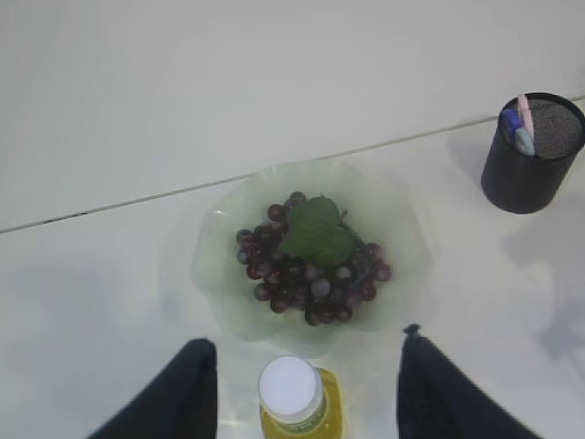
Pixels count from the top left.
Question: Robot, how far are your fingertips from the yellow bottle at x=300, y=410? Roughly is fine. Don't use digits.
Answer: twenty-five centimetres

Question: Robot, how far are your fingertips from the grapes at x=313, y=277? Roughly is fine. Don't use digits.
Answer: forty-four centimetres

